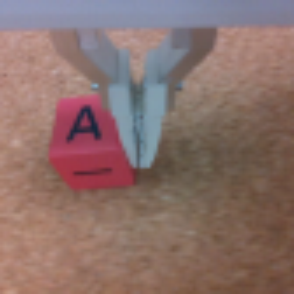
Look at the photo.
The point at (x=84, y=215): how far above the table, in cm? 0.0cm
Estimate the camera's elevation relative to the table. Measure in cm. 17.0cm
